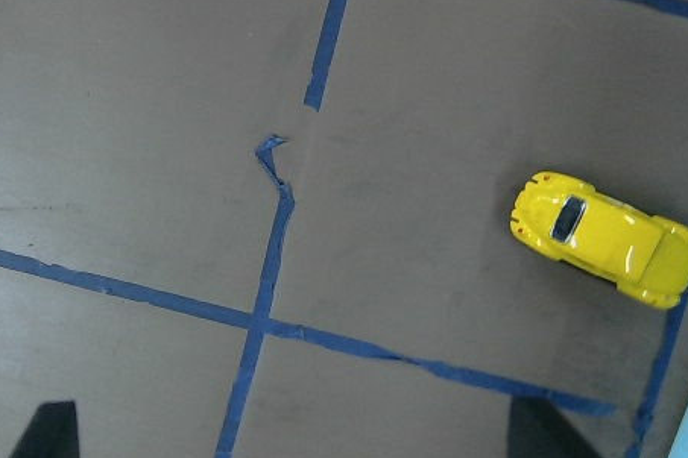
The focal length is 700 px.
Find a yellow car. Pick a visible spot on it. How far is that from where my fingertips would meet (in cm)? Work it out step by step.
Where the fingertips would meet: pixel (290, 419), depth ≈ 16.0 cm
Yellow car: pixel (570, 222), depth ≈ 38.2 cm
Ahead = object depth − fingertip depth = 38.2 − 16.0 = 22.2 cm
Right of the fingertips ≈ 16.7 cm
Down from the fingertips ≈ -2.4 cm
Straight-line distance = √(ahead² + right² + down²) = √(22.2² + 16.7² + (-2.4)²) = 27.9 cm
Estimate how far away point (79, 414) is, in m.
0.438
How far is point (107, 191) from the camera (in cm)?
42.7
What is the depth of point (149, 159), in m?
0.424
